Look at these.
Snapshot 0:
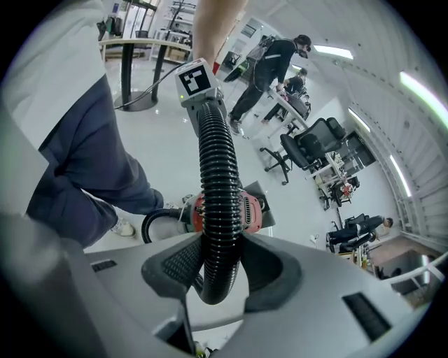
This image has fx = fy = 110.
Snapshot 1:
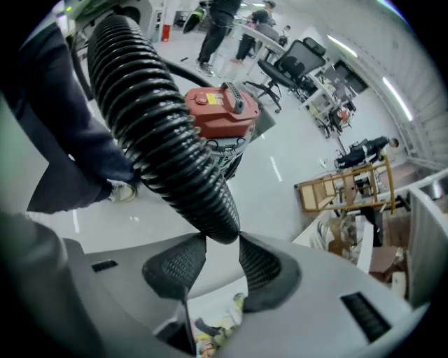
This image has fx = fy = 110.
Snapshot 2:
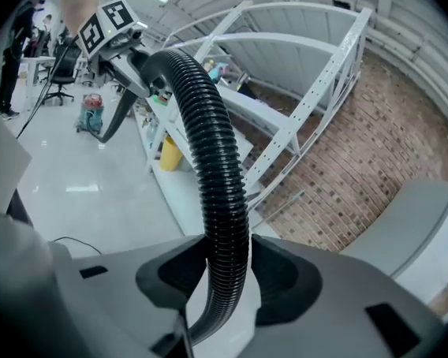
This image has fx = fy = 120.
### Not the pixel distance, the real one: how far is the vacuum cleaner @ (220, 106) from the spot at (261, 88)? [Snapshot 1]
It's about 145.1 centimeters.

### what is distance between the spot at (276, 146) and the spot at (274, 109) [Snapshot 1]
77.0 centimeters or so.

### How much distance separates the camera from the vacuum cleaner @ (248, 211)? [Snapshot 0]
Its depth is about 38.6 centimeters.

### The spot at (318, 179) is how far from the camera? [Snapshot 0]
The depth is 244.2 centimeters.

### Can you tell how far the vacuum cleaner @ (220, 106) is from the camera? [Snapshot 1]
Depth: 28.3 centimeters.

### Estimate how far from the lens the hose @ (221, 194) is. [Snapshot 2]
9.4 centimeters from the camera.

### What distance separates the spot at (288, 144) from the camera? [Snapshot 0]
That's 113.9 centimeters.

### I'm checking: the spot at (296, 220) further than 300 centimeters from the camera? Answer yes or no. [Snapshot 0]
No.

